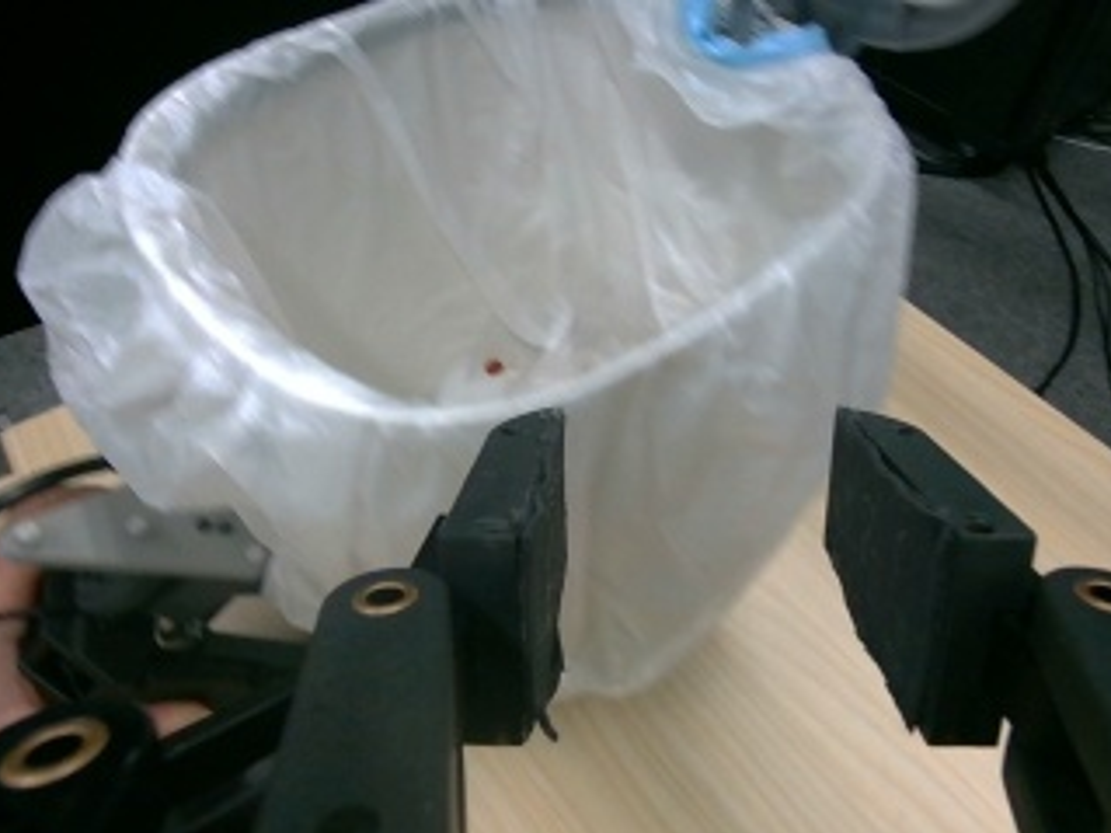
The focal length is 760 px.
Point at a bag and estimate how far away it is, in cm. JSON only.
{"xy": [423, 263], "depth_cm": 33.9}
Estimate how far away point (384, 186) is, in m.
0.30
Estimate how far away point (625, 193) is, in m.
0.34
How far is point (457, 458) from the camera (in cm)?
16.0
